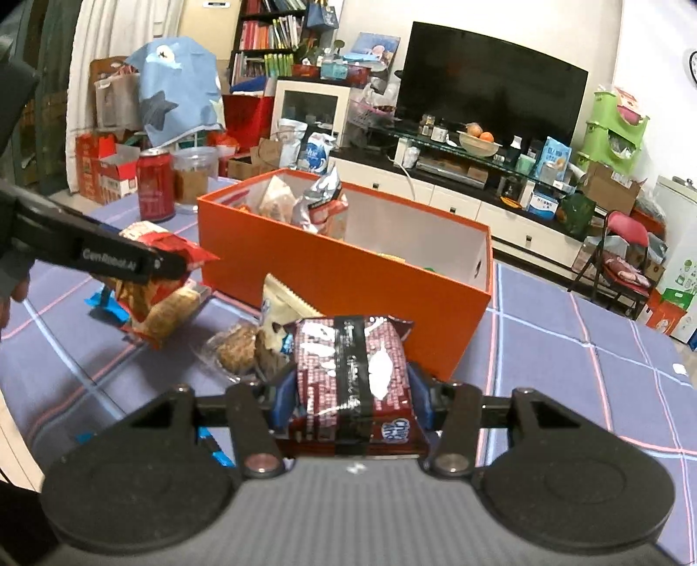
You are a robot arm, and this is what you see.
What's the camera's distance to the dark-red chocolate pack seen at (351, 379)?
0.124 meters
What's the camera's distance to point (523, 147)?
1.423 meters
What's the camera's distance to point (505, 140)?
1.495 meters
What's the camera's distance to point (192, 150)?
0.478 meters
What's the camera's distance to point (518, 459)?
0.053 meters
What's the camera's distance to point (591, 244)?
1.285 meters
